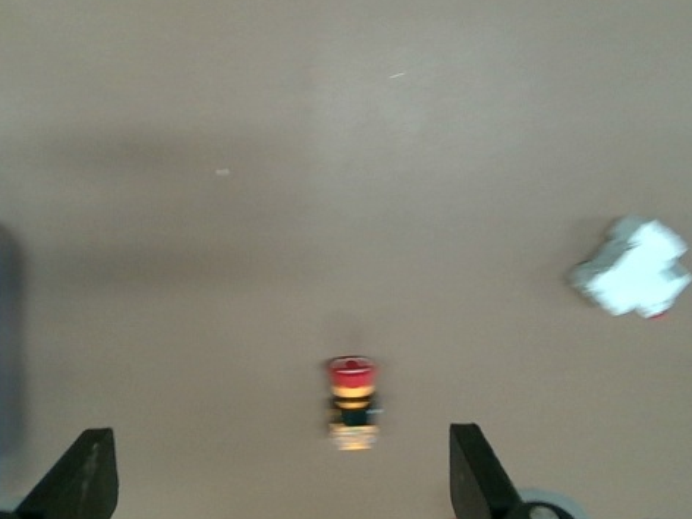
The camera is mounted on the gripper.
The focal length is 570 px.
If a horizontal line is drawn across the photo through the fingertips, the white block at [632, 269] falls above it.
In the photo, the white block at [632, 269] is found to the right of the gripper.
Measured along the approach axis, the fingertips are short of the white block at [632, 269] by 31.9 cm.
